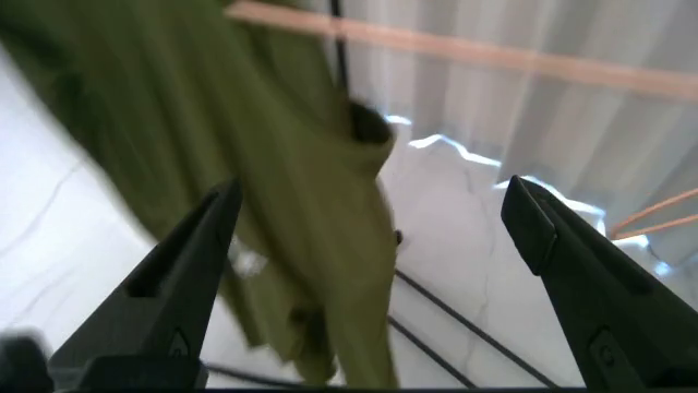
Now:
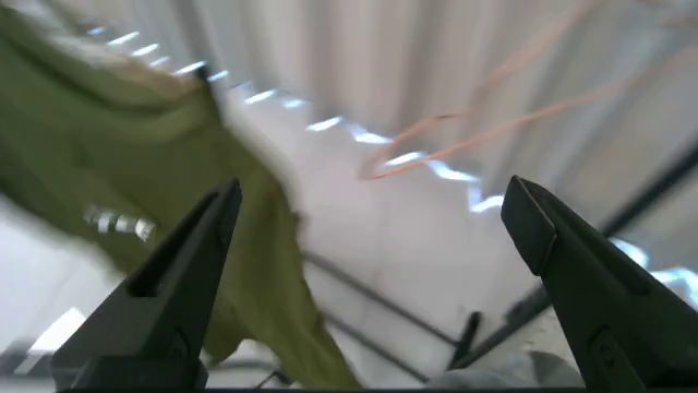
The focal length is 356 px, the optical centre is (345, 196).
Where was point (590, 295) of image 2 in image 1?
on the gripper
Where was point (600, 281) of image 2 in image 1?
on the gripper
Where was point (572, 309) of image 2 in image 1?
on the gripper
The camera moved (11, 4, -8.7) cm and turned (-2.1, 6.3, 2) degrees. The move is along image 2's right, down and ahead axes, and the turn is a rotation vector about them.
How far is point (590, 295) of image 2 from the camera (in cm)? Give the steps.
Match in image 1: it moves with the camera, so can't triangulate
Estimated depth ≈ 12.7 cm
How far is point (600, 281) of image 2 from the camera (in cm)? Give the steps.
Match in image 1: it moves with the camera, so can't triangulate
Estimated depth ≈ 12.2 cm
